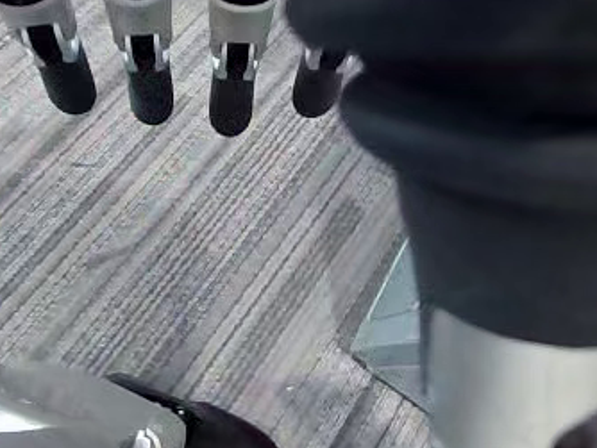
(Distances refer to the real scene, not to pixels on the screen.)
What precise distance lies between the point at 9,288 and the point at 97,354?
4.17 inches

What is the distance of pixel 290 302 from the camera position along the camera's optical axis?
571 mm

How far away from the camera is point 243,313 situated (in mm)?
552

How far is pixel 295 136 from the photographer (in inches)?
24.71

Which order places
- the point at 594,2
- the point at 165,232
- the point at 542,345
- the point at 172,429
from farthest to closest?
the point at 165,232 → the point at 172,429 → the point at 542,345 → the point at 594,2

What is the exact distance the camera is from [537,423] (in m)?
0.07

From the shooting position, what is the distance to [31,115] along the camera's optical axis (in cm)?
53.7

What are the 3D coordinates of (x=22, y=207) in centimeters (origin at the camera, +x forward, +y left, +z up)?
(50.9, 27.7, 1.6)

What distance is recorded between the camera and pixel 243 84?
17.0 centimetres

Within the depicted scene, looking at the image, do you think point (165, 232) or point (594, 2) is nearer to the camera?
point (594, 2)

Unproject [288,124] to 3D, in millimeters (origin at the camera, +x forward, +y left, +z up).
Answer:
(629, 13, 116)

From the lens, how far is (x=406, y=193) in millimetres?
64

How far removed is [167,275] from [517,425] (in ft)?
1.61

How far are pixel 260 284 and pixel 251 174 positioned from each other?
124mm

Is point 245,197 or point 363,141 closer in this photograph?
point 363,141

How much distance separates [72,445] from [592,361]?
175mm

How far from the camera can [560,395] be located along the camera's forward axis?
0.07 meters

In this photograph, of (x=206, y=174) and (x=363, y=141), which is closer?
(x=363, y=141)

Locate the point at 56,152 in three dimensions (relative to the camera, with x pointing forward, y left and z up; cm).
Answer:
(53.4, 25.3, 7.5)

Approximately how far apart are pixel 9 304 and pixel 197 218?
0.665 feet

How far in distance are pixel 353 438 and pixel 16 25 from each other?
0.52 metres

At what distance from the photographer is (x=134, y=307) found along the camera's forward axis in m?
0.52

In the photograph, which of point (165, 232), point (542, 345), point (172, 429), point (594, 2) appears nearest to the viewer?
point (594, 2)
